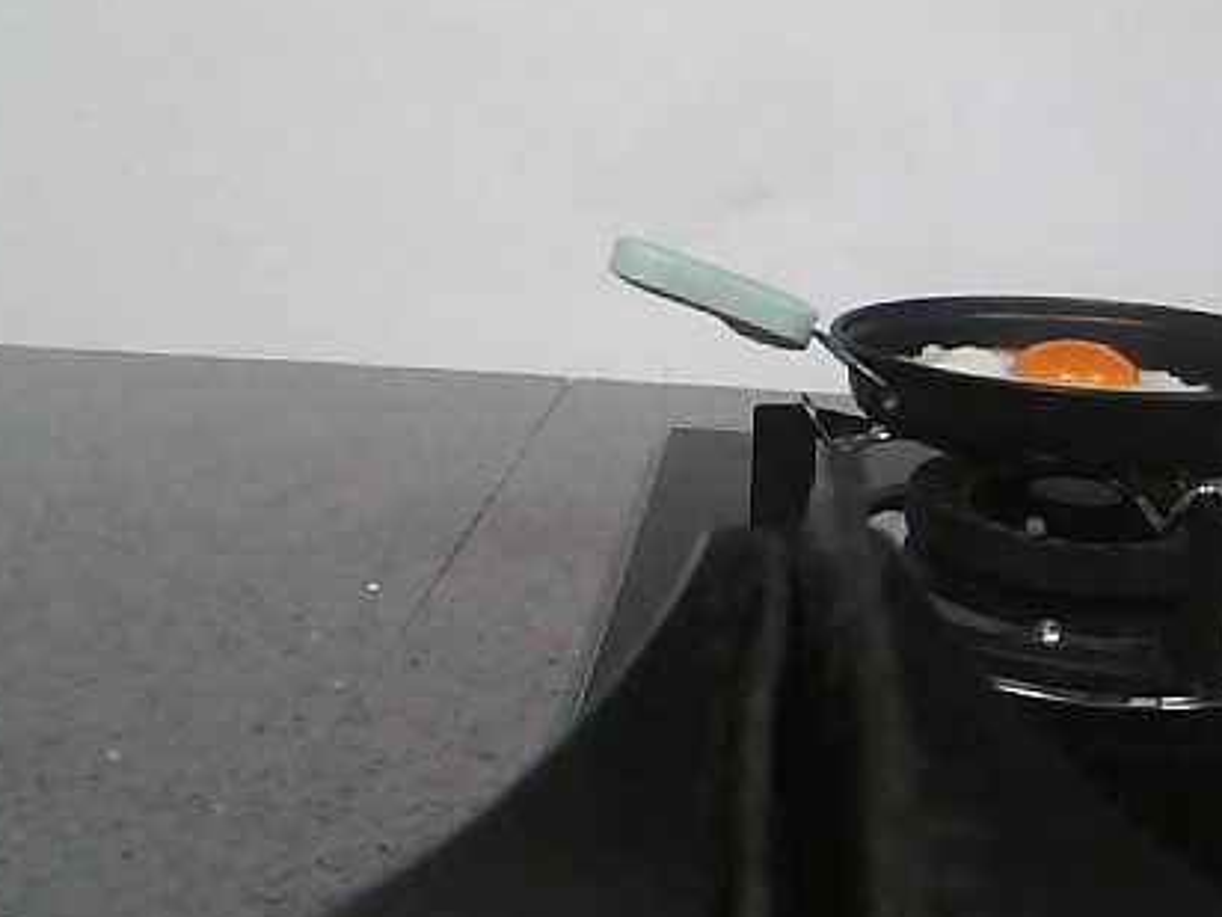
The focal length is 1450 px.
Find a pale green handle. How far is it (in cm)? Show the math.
Position in the image: (754, 307)
Edge pixels: (616, 249), (815, 334)
Size in the image = sqrt((815 - 616)^2 + (334 - 249)^2) = 216 px
Real size ≈ 6.3 cm
Depth = focal length * real size / size in the image = 1450 * 6.3 / 216 = 42.3 cm
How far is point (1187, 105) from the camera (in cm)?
72.1
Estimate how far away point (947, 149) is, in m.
0.724
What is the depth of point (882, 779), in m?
0.082
